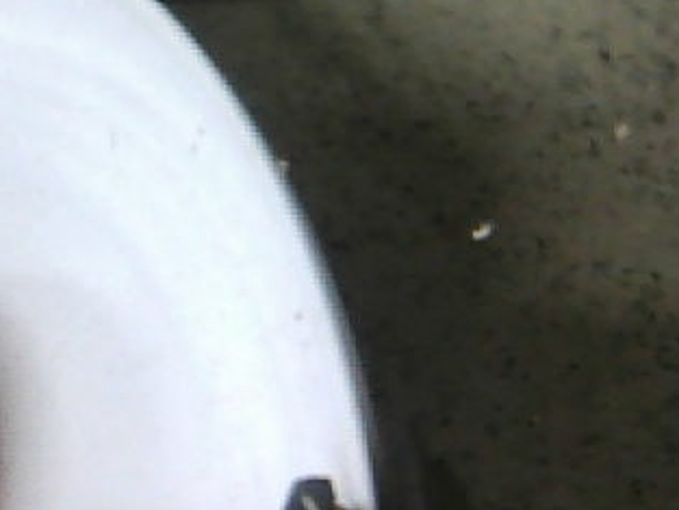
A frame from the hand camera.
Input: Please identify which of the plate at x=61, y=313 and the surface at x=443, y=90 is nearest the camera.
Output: the plate at x=61, y=313
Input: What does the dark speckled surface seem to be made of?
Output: It looks like stone or a stone-effect laminate.
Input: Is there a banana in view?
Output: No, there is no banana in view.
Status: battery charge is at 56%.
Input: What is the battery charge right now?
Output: The battery charge is at 56%.
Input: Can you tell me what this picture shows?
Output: It is a blurry close-up of part of a round white object, possibly a plate, on a dark speckled surface with a few pale crumb-like bits, and a small dark object at the bottom edge.
